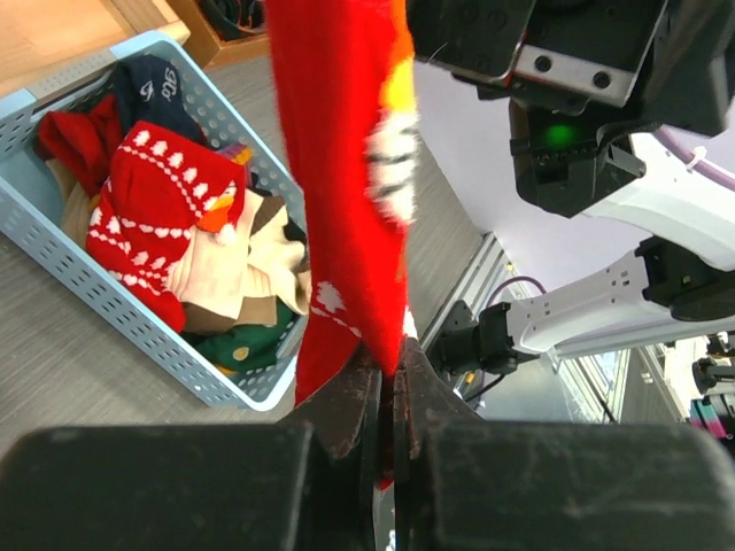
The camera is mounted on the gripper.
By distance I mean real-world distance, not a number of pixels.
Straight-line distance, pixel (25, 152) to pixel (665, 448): 19.8 in.
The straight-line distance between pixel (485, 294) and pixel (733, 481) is 34.3 in.
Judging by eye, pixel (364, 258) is 4.0 in from the camera.
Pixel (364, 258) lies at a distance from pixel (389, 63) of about 1.5 in.
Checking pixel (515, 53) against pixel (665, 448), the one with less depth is pixel (665, 448).
